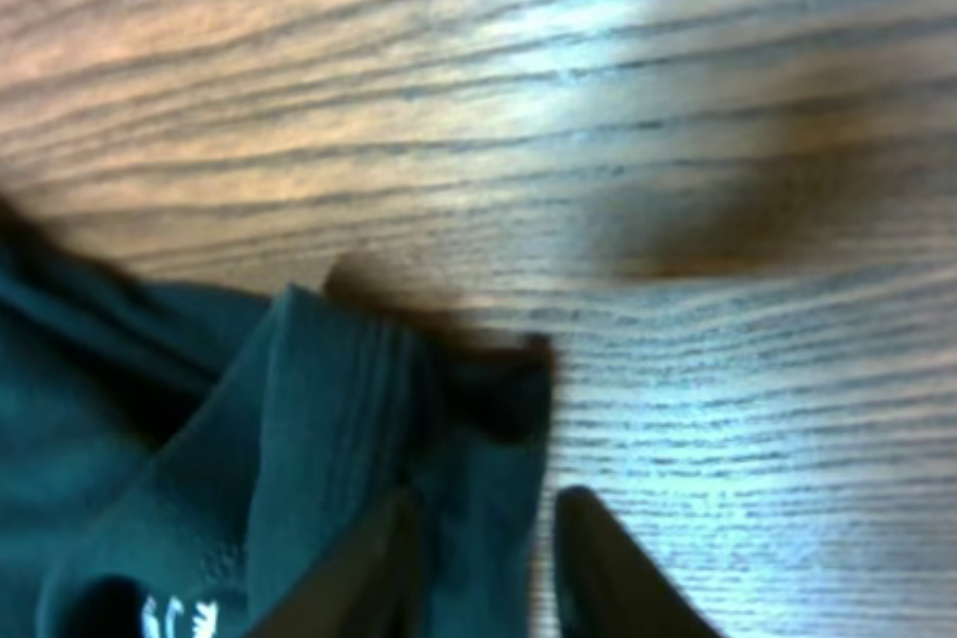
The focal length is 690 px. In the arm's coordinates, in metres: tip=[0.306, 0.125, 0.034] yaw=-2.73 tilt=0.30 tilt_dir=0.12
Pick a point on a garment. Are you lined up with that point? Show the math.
Garment: at (134, 438)
Going straight down, the gripper lands at: (543, 379)
Gap right in the image ≈ -0.083 m
Gap up in the image ≈ -0.017 m
Image right, in the arm's axes = (cos(yaw), sin(yaw)) = (cos(-2.73), sin(-2.73)) = (-0.916, -0.400)
Image up, in the arm's axes = (-sin(yaw), cos(yaw)) = (0.400, -0.916)
Move = gap right * image right + gap up * image up = -0.083 * (-0.916, -0.400) + (-0.017) * (0.400, -0.916) = (0.069, 0.049) m
New position = tip + move = (0.306, 0.125) + (0.069, 0.049) = (0.375, 0.174) m
Distance to move = sqrt(0.069^2 + 0.049^2) = 0.085 m
Lined up (within 0.02 m)? 0.085 >= 0.02, so no
